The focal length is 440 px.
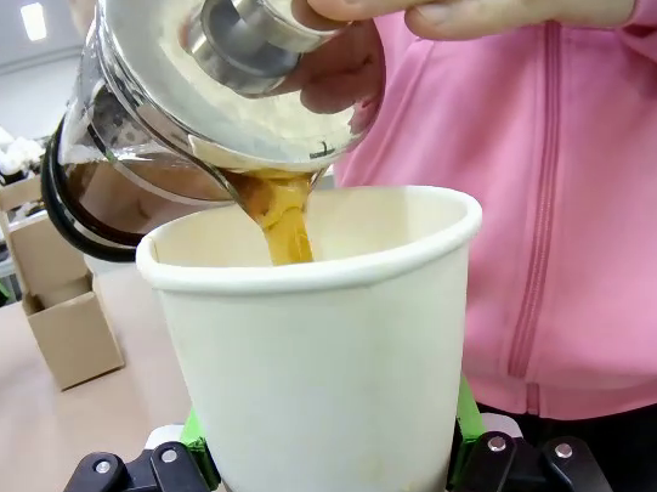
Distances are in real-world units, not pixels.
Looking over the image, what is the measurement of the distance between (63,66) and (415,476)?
6.577 m

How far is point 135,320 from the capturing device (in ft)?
1.826

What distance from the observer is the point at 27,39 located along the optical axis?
12.511 feet

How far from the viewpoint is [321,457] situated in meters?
0.081

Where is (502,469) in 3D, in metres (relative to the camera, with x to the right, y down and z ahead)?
(0.041, 0.050, 0.087)

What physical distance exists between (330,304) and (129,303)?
24.70 inches

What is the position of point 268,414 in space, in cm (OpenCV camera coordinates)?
(-1.1, 3.2, 7.8)

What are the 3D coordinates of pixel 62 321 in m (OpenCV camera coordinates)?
(-0.273, 0.075, 0.393)

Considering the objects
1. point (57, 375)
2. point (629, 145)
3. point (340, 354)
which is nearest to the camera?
point (340, 354)

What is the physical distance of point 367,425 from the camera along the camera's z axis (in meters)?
0.079

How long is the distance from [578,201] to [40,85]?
6530 millimetres

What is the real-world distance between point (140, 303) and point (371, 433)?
610mm

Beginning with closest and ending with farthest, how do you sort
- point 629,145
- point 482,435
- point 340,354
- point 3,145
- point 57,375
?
point 340,354 → point 482,435 → point 629,145 → point 57,375 → point 3,145

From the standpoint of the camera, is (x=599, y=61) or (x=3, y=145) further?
(x=3, y=145)

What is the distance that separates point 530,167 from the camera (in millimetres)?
213

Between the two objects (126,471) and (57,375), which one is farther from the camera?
(57,375)

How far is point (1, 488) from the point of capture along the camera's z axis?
0.253 meters

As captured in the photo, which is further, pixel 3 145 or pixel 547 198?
pixel 3 145

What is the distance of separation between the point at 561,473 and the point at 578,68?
0.195 metres

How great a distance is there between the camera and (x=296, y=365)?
7.3 cm

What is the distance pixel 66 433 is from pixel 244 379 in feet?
1.215

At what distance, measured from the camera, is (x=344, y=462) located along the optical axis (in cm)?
8.1

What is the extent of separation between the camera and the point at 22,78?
4.702m
